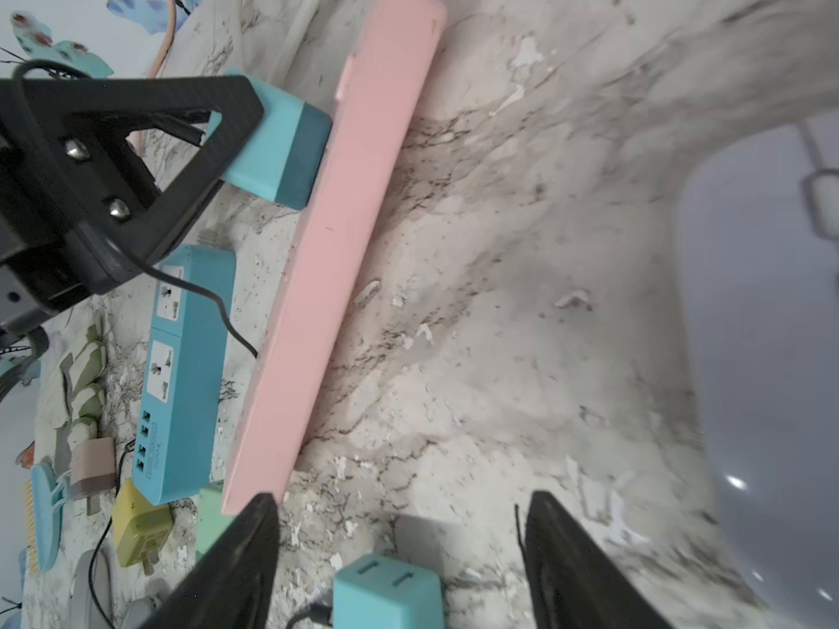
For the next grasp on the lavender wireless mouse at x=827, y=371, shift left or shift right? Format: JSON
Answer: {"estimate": "right"}
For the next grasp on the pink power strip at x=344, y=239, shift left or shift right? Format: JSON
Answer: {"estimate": "left"}
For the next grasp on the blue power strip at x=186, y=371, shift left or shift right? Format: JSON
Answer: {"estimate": "left"}
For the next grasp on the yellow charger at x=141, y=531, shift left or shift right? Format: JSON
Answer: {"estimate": "left"}
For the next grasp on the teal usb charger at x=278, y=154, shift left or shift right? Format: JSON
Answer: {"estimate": "left"}
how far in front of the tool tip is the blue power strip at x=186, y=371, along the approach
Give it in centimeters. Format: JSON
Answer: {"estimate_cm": 13.9}
